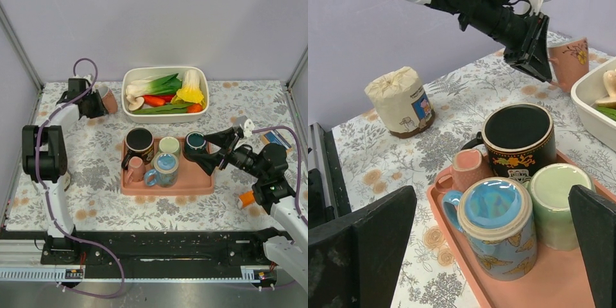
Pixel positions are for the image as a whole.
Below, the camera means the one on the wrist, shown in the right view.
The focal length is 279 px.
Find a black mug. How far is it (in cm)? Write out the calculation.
Position in the image: (518, 134)
Edge pixels: (488, 154), (554, 132)
Size in pixels = √((554 - 488)² + (154 - 132)²) = 70 px
Actual size ≈ 9.3 cm
Depth = focal length × actual size / size in pixels = 279 × 9.3 / 70 = 37.1 cm
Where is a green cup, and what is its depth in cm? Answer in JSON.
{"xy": [556, 192], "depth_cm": 33.3}
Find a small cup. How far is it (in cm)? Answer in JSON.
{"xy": [468, 167], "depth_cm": 38.4}
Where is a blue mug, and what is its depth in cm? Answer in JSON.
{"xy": [497, 221], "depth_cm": 28.7}
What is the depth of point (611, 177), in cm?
45.6
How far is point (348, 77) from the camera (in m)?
0.732
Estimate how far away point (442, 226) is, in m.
0.413
